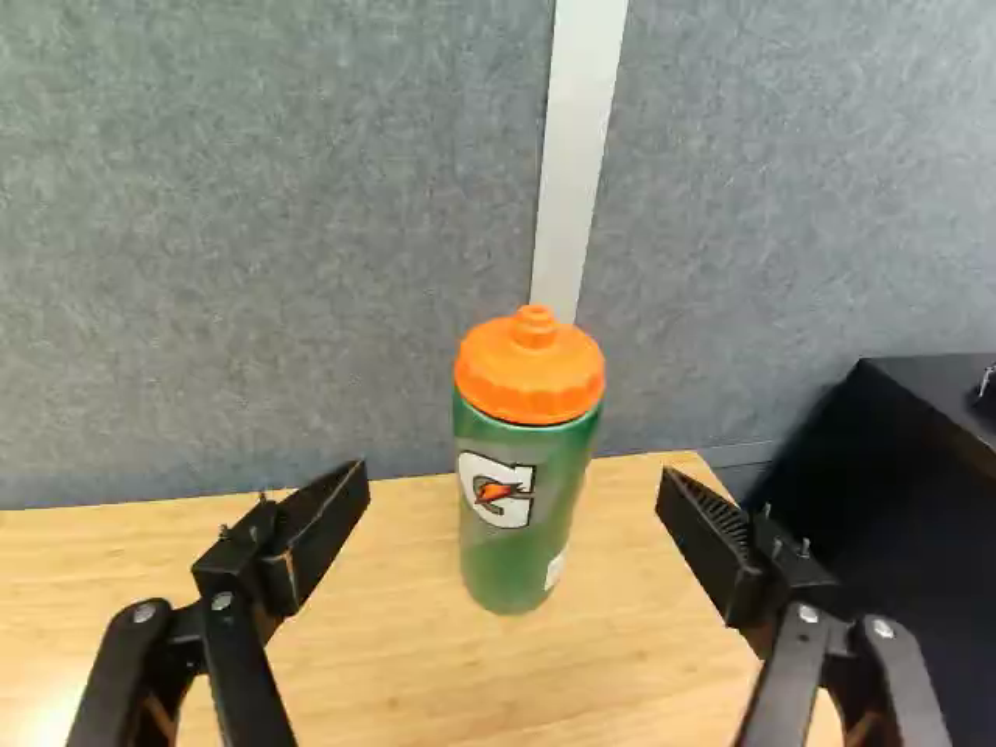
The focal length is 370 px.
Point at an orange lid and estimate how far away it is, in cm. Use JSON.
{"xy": [526, 369], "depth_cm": 15.7}
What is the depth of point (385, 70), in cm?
20.5
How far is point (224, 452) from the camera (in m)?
0.34
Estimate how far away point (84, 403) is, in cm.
28.8
